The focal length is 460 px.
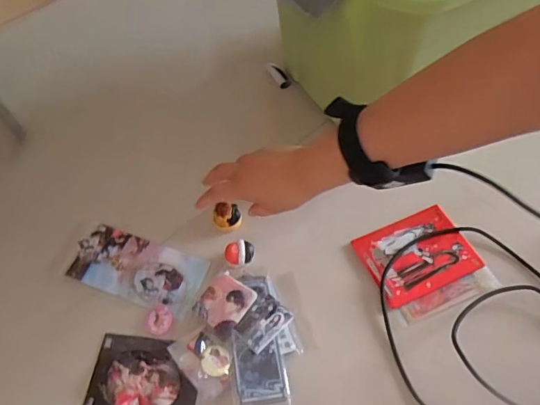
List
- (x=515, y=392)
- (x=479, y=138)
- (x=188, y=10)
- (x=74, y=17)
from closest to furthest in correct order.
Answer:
(x=479, y=138)
(x=515, y=392)
(x=74, y=17)
(x=188, y=10)

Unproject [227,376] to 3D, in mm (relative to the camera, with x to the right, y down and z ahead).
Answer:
(-44, 180, 472)

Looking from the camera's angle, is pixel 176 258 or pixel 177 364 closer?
pixel 177 364

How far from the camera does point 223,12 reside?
1.124m

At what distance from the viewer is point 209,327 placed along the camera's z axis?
19.80 inches

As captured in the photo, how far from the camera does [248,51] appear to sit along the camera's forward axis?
1.185 meters

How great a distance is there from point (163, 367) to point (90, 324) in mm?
112

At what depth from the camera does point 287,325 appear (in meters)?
0.508

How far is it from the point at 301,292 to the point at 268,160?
0.173 metres

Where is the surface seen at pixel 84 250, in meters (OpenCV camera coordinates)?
(-0.235, 0.061, 0.580)

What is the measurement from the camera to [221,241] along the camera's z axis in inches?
22.66

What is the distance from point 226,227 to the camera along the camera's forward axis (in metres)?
0.580

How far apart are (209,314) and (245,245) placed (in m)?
0.094

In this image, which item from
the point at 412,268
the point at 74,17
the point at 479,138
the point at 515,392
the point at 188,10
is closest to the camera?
the point at 479,138

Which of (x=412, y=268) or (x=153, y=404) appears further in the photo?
(x=412, y=268)

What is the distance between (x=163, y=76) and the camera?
1.156 m

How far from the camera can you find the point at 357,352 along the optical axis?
19.40 inches

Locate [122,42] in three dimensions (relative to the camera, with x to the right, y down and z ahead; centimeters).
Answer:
(-34.9, -38.0, 108.2)

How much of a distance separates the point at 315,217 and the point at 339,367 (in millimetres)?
185

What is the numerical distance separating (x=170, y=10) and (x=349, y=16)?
2.439 ft

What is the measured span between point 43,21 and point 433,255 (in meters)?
0.904

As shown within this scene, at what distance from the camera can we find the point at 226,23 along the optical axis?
1.142 meters

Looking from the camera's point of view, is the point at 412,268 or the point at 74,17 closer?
the point at 412,268
